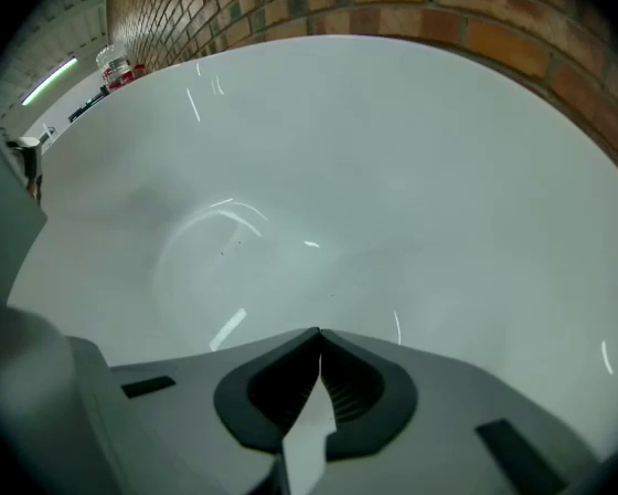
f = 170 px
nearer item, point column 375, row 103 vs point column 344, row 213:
Point column 375, row 103.
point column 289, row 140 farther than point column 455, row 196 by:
14.0 cm.
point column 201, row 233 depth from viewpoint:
51.0 cm.
